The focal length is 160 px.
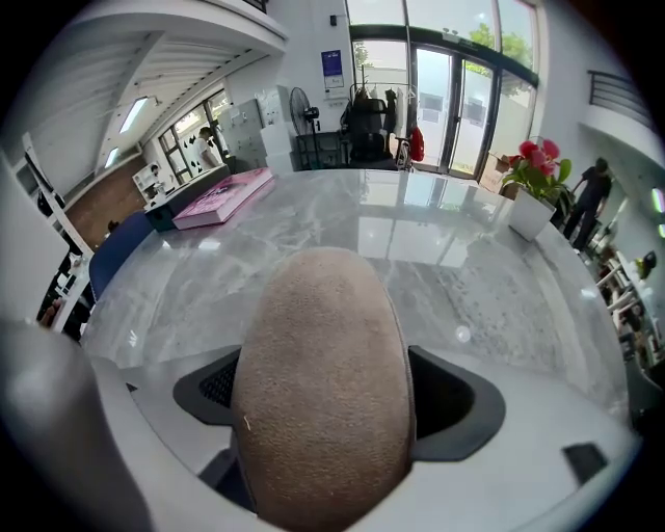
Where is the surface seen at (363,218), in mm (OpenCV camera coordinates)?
(51, -78, 220)

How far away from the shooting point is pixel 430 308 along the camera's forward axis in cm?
11.1

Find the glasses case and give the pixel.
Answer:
(322, 384)

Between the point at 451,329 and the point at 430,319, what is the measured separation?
0.018 m

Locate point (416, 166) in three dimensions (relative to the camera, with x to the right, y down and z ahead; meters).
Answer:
(1.419, -1.707, 2.076)

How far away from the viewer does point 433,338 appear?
0.095 meters

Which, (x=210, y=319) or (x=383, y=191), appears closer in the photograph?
(x=210, y=319)

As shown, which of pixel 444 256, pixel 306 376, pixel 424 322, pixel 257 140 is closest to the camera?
pixel 306 376

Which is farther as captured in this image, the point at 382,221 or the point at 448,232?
the point at 382,221

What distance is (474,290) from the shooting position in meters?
0.107

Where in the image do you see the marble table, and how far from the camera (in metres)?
(469, 271), 0.120 metres

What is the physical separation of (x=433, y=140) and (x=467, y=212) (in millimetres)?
3155

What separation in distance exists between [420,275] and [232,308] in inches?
7.66

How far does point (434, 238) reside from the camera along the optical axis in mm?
160

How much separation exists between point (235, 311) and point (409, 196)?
1.012ft

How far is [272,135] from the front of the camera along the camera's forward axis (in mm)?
2051

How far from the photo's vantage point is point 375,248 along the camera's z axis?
0.170 meters

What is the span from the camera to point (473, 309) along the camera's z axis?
9.8 centimetres

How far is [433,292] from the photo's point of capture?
11.8 cm
